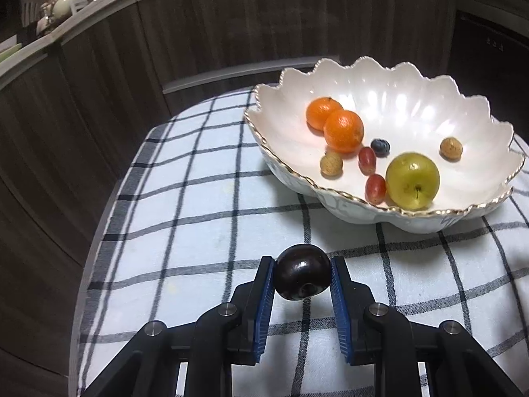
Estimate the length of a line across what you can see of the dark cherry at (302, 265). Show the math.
True size ≈ 2.6 cm
Edges: (302, 244), (302, 299)
Size in the image = 299 − 244 = 55 px
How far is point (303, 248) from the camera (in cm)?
11.4
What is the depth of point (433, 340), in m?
0.061
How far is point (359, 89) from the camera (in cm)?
31.8
